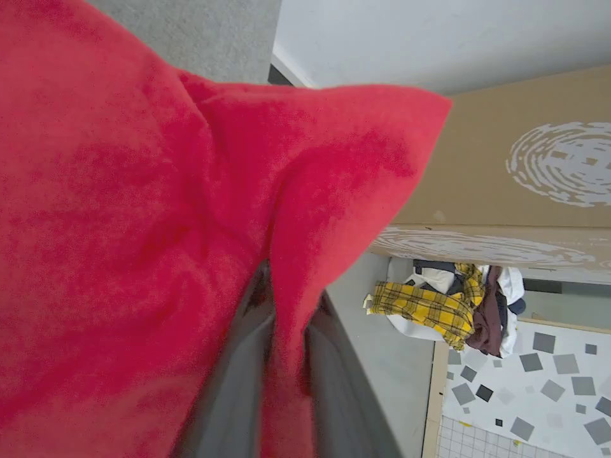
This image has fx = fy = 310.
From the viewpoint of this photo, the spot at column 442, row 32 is 47.6 cm away.
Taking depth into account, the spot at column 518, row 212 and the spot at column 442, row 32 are 29.0 cm apart.
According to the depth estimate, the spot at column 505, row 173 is 37.5 cm from the camera.
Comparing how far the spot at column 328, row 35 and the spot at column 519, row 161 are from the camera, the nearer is the spot at column 519, row 161.
